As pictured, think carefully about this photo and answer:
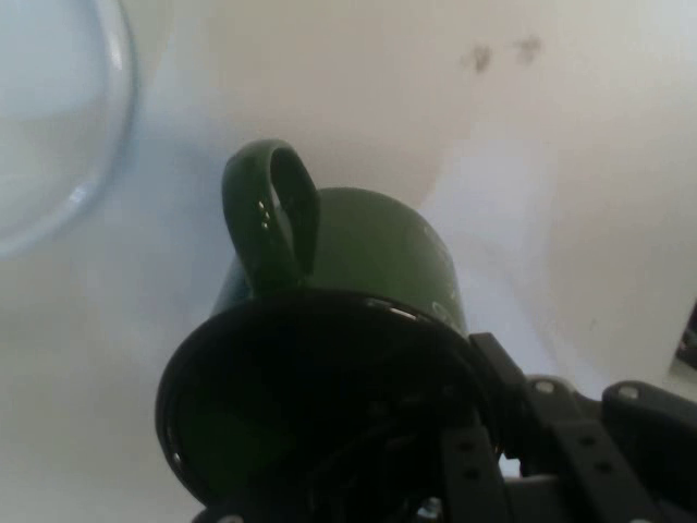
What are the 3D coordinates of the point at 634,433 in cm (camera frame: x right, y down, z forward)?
(5.8, 3.5, 13.5)

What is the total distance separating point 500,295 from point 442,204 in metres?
0.051

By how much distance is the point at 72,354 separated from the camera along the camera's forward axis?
0.325 metres

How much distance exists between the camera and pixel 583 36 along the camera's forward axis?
0.899 feet

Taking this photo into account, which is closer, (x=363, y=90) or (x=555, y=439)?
(x=555, y=439)

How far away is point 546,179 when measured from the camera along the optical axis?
292 millimetres

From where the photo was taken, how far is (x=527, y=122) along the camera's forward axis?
0.286m

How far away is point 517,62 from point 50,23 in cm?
19.5

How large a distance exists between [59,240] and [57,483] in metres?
0.131

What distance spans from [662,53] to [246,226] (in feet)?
0.702

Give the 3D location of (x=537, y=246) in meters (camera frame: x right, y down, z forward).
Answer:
(0.085, -0.006, 0.300)

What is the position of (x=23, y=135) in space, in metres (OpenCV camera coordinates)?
(-0.142, -0.054, 0.289)

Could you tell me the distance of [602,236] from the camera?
29.7cm

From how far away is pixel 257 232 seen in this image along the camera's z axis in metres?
0.145

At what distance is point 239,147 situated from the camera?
29.5 centimetres

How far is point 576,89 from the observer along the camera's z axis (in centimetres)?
28.1

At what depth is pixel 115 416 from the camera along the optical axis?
1.094ft

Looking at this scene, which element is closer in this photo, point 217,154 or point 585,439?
point 585,439

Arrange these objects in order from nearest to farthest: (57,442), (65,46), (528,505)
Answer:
(528,505)
(65,46)
(57,442)

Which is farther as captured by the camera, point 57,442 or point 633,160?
point 57,442

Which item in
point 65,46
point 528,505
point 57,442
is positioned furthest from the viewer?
point 57,442

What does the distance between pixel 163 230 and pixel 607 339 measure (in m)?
0.212

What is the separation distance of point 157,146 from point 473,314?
164mm
